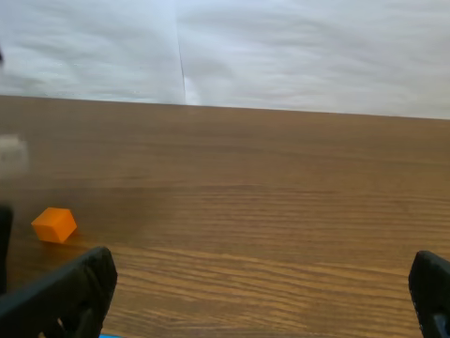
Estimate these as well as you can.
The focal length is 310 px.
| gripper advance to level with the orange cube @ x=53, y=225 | 17.7 cm |
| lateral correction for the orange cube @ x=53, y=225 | left |
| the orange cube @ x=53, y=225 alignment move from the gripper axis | 22.0 cm left and 12.7 cm down |
